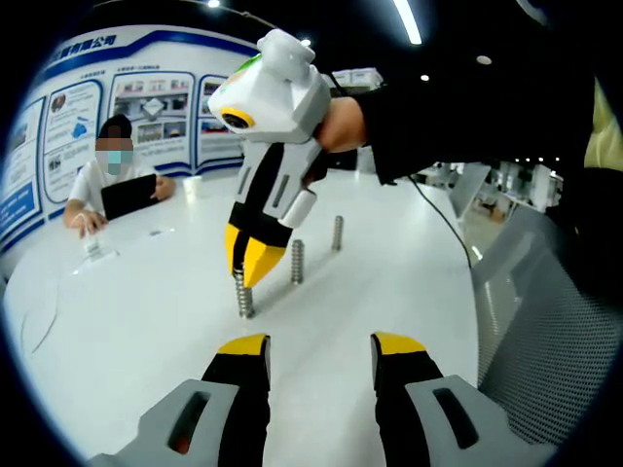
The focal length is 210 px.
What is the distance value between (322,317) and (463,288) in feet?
0.768

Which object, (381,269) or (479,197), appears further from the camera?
(479,197)

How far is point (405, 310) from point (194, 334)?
0.241m

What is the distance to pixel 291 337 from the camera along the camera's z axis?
18.6 cm

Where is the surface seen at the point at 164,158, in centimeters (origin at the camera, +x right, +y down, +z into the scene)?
(-155.7, -82.6, 155.8)

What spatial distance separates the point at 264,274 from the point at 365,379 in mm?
127

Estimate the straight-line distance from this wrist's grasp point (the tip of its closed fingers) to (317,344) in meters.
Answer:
0.077

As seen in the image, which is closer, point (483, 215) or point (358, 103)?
point (358, 103)

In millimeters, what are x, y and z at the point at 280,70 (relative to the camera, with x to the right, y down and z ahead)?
(-22, -105, 95)

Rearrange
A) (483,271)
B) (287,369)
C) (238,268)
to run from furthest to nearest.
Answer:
(483,271) → (238,268) → (287,369)

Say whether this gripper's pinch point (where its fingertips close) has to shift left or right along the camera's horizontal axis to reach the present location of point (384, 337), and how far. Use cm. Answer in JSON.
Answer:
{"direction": "right", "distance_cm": 3.2}

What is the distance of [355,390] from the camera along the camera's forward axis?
0.135 m

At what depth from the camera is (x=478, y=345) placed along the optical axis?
16.9cm

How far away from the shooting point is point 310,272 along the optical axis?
29.2cm

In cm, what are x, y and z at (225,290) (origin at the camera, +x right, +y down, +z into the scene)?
(-11.6, 6.5, 23.9)

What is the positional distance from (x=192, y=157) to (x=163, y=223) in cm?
192.5

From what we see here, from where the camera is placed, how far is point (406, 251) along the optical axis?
1.213 ft

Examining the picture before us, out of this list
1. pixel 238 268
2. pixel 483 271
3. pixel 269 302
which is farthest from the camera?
pixel 483 271

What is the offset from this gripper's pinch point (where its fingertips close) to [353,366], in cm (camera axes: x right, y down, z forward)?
(3.0, 5.5, 4.2)

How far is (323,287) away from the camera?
0.262 m

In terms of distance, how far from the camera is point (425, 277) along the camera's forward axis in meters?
0.291

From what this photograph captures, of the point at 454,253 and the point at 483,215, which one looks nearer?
the point at 454,253

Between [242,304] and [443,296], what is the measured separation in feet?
0.862

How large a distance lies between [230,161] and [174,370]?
8.577ft

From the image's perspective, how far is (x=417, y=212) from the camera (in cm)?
64.7

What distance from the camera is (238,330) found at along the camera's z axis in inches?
7.31

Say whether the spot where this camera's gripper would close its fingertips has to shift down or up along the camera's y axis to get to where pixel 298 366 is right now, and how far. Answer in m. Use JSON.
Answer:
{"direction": "down", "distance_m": 0.053}
